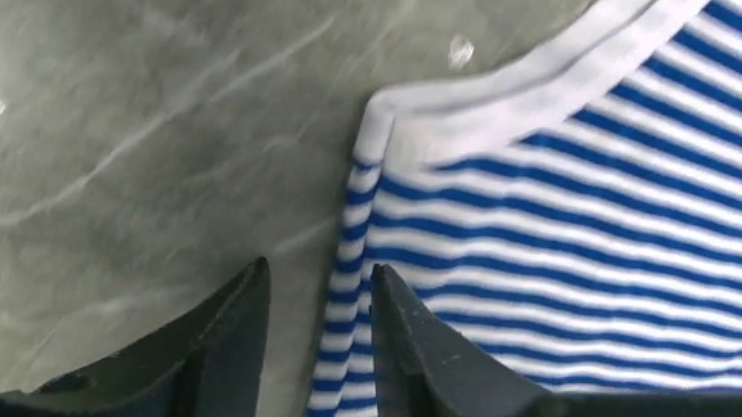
<question>How far must the fingertips go to be at the striped cloth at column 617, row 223?
A) 0.100 m
B) 0.218 m
C) 0.046 m
D) 0.476 m</question>
<answer>A) 0.100 m</answer>
